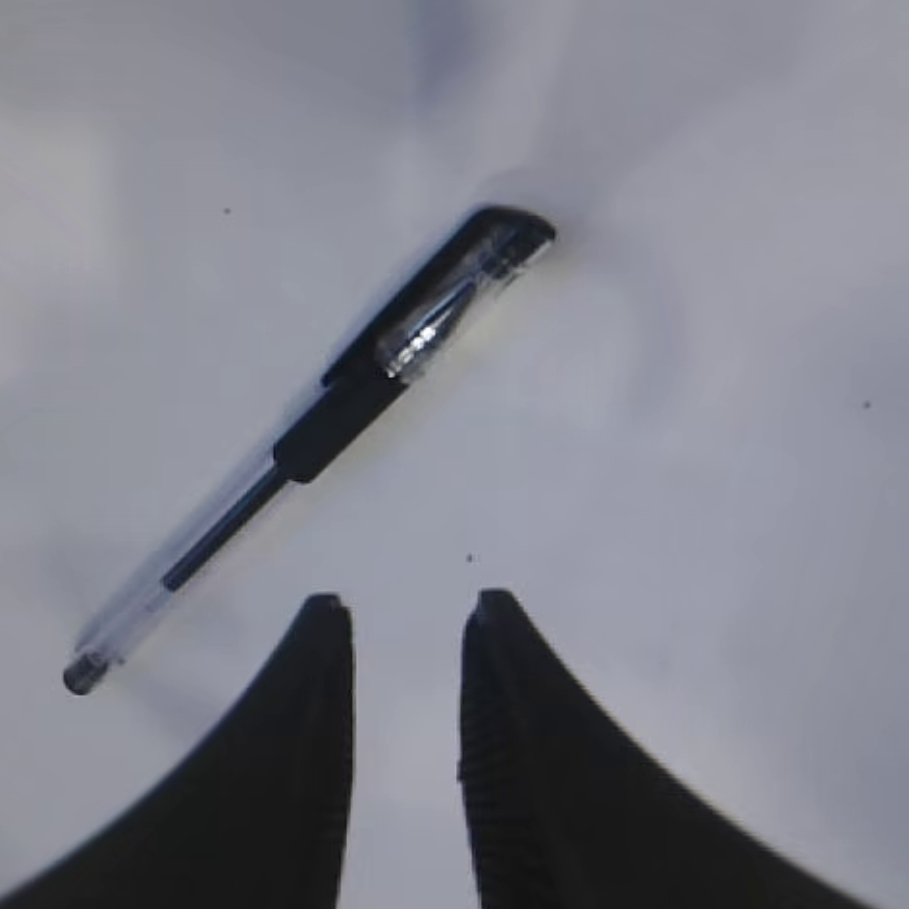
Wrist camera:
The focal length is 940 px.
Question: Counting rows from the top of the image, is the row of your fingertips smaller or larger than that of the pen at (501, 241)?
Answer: The row number is larger for the fingertips.

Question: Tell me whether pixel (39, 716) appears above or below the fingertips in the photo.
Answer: Pixel (39, 716) appears below the fingertips in the photo.

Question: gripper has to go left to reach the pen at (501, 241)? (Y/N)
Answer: N

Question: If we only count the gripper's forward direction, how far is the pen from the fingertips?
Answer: The fingertips would draw level with the pen after a forward move of 55 mm.

